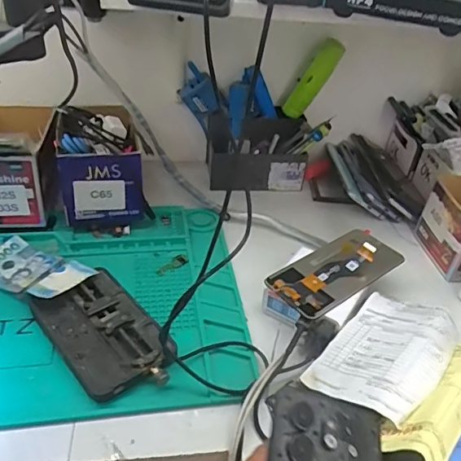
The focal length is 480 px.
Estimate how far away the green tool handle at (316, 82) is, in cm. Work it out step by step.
Opposite edges: (337, 40), (288, 117)
Actual span ~ 13.0 cm
Apparent span = sqrt((337 - 288)**2 + (117 - 40)**2) = 91 px
Distance = focal length * actual span / apparent span = 480 * 13.0 / 91 = 68.6 cm
